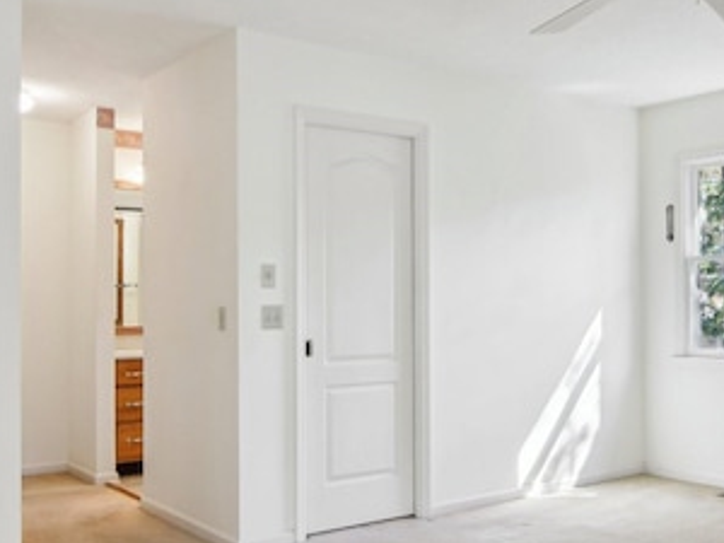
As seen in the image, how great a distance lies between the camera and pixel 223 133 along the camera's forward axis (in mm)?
4478

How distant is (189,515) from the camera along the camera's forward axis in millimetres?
4750

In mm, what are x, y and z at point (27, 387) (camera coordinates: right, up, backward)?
(-2323, -809, -6434)

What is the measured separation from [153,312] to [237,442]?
116 centimetres

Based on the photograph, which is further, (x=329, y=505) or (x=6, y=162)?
(x=329, y=505)

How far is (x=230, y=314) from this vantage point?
4.39 meters

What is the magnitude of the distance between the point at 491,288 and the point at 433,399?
772mm

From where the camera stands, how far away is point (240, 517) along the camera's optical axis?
4.30 meters

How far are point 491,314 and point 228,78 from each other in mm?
2027

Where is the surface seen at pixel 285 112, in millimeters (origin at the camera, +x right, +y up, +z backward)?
(-374, 800, -4505)

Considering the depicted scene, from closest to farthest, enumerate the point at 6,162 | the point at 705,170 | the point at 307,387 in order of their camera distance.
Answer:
the point at 6,162
the point at 307,387
the point at 705,170

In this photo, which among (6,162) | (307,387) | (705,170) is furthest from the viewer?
(705,170)

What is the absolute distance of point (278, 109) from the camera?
4480 mm

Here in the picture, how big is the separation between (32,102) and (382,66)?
2.45m

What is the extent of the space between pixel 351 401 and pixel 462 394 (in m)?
0.72

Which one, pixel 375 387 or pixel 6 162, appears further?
pixel 375 387

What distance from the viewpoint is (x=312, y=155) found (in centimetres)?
461

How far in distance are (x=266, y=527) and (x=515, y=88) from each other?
9.59 feet

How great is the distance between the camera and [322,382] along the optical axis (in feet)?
15.1

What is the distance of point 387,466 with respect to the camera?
485 cm

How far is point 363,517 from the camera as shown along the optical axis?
4741 mm

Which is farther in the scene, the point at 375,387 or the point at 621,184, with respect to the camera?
the point at 621,184

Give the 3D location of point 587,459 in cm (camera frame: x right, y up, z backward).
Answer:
(146, -121, -565)
